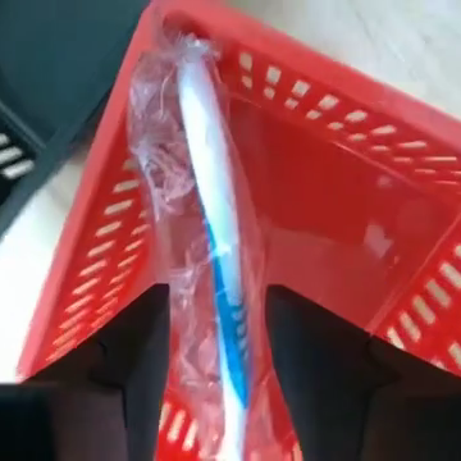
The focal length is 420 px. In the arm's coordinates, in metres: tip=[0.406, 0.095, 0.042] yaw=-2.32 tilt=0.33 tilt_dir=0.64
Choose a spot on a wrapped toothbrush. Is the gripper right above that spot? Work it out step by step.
Wrapped toothbrush: pixel (210, 243)
Where the gripper would land: (220, 306)
Offset right in the picture ≈ -0.002 m
Offset up in the picture ≈ 0.018 m
Picture right, in the arm's axes = (cos(yaw), sin(yaw)) = (cos(-2.32), sin(-2.32)) = (-0.681, -0.732)
Picture up, in the arm's axes = (-sin(yaw), cos(yaw)) = (0.732, -0.681)
Move = offset right × picture right + offset up × picture up = -0.002 × (-0.681, -0.732) + 0.018 × (0.732, -0.681) = (0.015, -0.011) m
Target = tip + move = (0.406, 0.095) + (0.015, -0.011) = (0.421, 0.084) m
Length of the move = √(0.015² + (-0.011)²) = 0.019 m
Lined up (within 0.02 m)? 0.019 < 0.02, so yes
